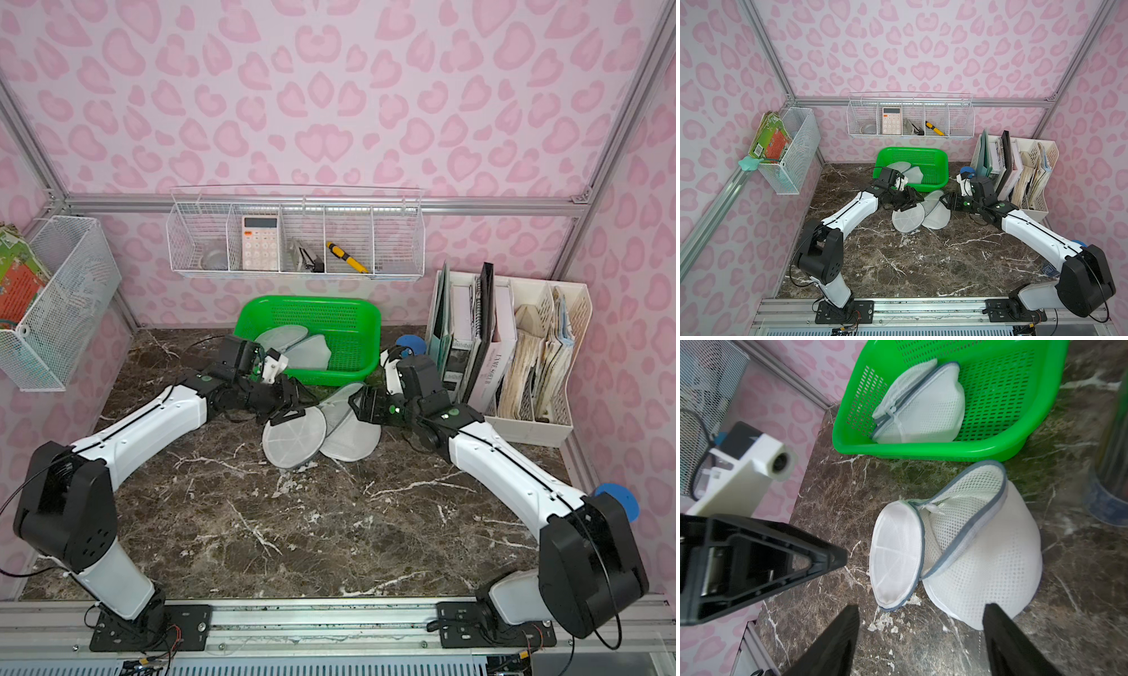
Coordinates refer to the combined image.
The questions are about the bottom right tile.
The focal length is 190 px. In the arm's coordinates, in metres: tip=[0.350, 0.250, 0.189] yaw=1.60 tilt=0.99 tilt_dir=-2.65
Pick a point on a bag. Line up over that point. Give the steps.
Bag: at (980, 558)
Where the gripper would land: (985, 603)
Error right in the picture ≈ 0.004 m
Error up in the picture ≈ 0.038 m
Picture right, in the arm's axes = (cos(yaw), sin(yaw)) = (cos(1.60), sin(1.60)) = (-0.029, 1.000)
Picture up, in the arm's axes = (-sin(yaw), cos(yaw)) = (-1.000, -0.029)
Move = error right · picture right + error up · picture up = 0.004 · (-0.029, 1.000) + 0.038 · (-1.000, -0.029) = (-0.038, 0.003) m
Goal = tip + move = (0.350, 0.250) + (-0.038, 0.003) = (0.312, 0.253) m
Length of the move = √((-0.038)² + 0.003²) = 0.038 m
Already lined up (within 0.02 m)? 0.038 ≥ 0.02, so no
